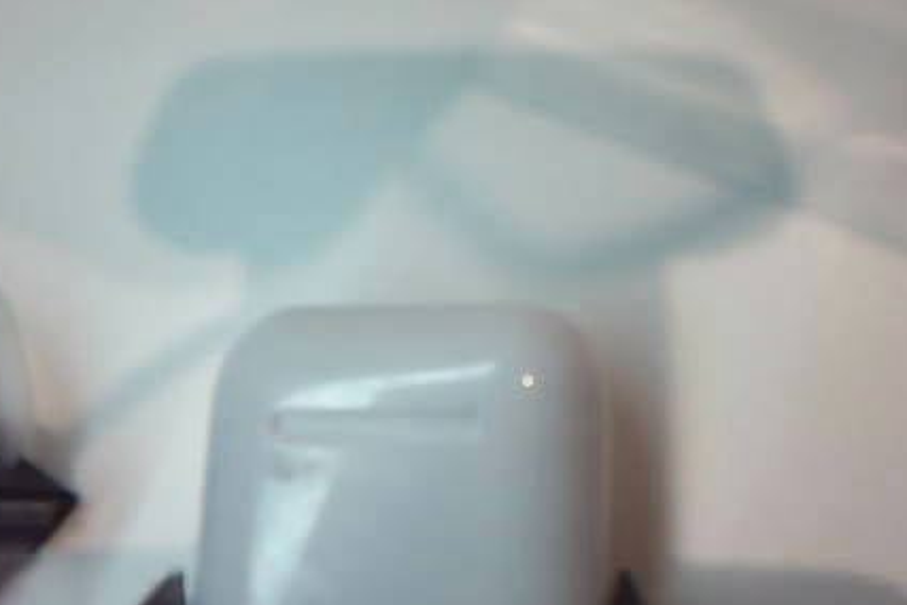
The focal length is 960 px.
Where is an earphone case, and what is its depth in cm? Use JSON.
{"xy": [398, 521], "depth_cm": 9.1}
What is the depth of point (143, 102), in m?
0.14
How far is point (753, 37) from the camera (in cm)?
12.8
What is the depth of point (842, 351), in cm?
11.6
